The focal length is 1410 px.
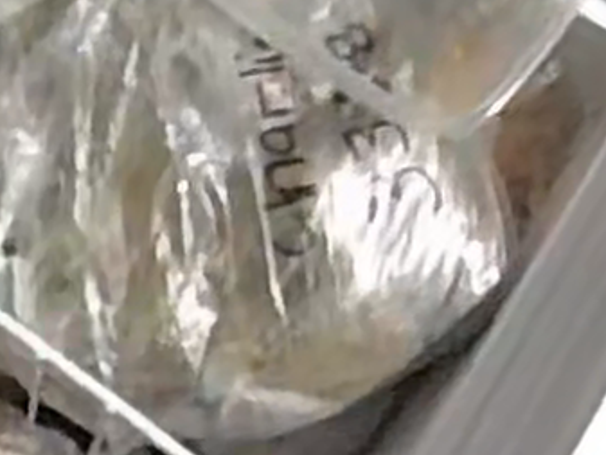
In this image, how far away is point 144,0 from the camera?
1.900 ft

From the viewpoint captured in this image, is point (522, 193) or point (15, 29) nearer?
point (15, 29)

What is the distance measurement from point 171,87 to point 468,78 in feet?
0.411

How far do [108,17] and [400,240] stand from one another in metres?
0.151

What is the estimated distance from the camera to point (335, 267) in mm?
578

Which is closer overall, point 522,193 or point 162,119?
point 162,119

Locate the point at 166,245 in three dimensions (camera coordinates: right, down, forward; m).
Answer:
(-0.055, 0.007, 0.570)

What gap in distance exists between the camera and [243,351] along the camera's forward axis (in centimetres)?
57.6

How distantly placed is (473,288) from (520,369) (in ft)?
0.136

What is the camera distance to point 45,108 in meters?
0.583

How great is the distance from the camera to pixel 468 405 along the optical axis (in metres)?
0.581

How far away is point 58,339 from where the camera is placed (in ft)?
1.897

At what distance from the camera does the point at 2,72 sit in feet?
1.903

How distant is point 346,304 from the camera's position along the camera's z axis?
577mm

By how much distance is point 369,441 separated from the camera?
0.679m

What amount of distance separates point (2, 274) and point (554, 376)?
0.739ft

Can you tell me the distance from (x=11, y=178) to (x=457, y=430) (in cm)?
20.7

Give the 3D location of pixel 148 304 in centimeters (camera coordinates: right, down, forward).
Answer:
(-6.3, 3.2, 57.4)

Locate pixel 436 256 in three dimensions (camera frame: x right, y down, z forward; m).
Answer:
(0.054, 0.011, 0.595)
